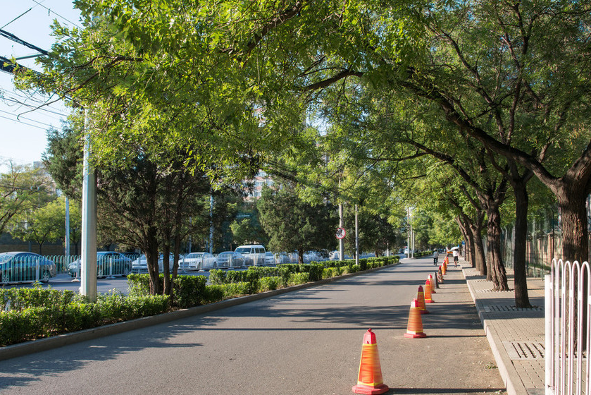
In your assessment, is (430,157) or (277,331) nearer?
(277,331)

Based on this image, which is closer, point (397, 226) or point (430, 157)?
point (430, 157)

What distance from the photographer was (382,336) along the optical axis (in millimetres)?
10736

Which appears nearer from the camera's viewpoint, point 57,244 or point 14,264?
point 14,264

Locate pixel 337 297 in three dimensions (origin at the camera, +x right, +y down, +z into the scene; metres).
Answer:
(1.49, 3.53, 19.58)

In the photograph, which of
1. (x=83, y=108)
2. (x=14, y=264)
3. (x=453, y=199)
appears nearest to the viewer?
(x=83, y=108)

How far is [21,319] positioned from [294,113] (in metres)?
6.08

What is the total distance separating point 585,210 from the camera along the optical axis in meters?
8.60

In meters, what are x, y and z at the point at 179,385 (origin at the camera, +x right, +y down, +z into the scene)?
(-1.42, 2.30, 6.68)

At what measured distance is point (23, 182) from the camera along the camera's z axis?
4921 centimetres

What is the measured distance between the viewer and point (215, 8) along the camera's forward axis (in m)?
7.74

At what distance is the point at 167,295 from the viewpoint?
13813 mm

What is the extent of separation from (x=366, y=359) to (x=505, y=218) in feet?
98.4

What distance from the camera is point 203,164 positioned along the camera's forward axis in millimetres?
11446

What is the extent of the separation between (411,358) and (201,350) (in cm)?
338

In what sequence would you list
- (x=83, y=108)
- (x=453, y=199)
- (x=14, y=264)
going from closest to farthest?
1. (x=83, y=108)
2. (x=14, y=264)
3. (x=453, y=199)

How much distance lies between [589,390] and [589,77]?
8193 mm

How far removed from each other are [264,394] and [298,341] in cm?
383

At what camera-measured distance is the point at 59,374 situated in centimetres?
729

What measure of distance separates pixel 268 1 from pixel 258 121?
3308 mm

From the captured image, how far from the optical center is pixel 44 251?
202 ft

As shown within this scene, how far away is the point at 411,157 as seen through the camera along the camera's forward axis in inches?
583

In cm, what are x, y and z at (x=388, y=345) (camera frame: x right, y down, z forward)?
(164, 261, 972)
